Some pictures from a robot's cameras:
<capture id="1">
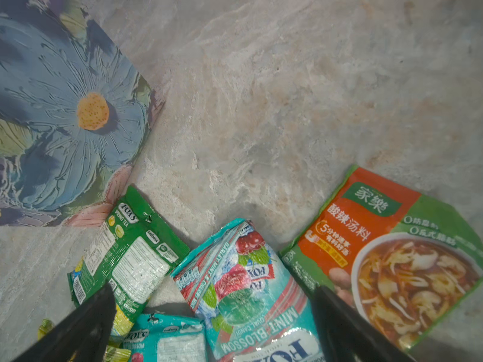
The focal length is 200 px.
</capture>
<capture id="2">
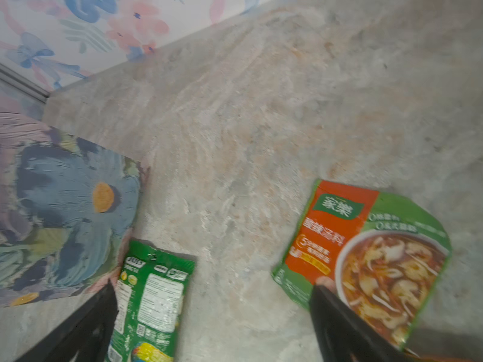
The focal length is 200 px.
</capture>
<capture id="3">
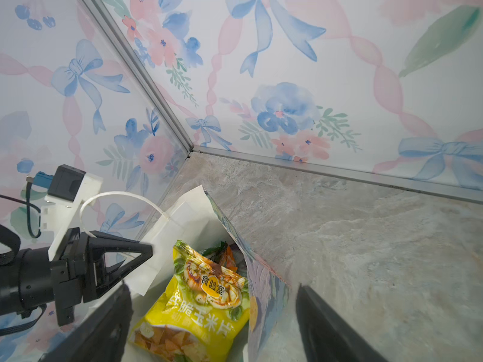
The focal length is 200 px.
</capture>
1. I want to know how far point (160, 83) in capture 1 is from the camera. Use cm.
31.4
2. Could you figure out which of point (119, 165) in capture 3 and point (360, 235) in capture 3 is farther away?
point (119, 165) in capture 3
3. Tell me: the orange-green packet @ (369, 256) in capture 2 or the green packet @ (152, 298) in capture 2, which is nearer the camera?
orange-green packet
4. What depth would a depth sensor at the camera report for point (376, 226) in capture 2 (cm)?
23.3
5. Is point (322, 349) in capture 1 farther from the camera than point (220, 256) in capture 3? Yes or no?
no
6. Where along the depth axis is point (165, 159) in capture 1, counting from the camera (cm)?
29.0
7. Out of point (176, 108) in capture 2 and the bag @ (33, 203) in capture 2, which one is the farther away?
point (176, 108) in capture 2
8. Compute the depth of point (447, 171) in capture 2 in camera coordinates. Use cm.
24.6
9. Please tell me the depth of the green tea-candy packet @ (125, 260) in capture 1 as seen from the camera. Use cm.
24.2
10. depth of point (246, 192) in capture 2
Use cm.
29.8
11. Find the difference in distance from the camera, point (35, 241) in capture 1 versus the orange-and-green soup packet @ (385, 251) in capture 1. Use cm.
9.1
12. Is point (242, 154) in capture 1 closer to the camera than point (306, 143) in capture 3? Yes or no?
yes
